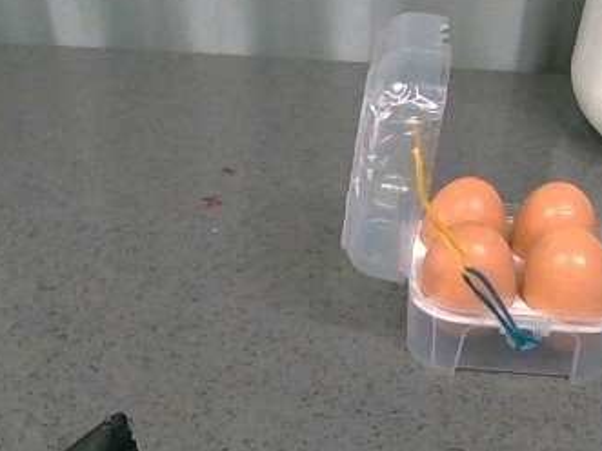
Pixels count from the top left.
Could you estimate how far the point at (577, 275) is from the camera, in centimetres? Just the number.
30.1

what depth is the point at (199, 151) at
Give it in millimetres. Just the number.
546

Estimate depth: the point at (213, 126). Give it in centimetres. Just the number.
59.4

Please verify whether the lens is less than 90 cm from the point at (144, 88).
Yes.

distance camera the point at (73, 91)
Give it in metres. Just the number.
0.668

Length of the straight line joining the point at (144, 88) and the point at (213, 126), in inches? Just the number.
4.9

